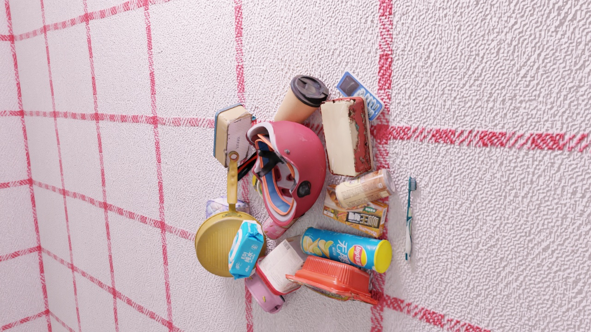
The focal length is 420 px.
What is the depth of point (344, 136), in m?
0.875
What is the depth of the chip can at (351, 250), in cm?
97.8
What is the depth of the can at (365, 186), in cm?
90.8
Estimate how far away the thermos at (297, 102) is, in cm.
99.8
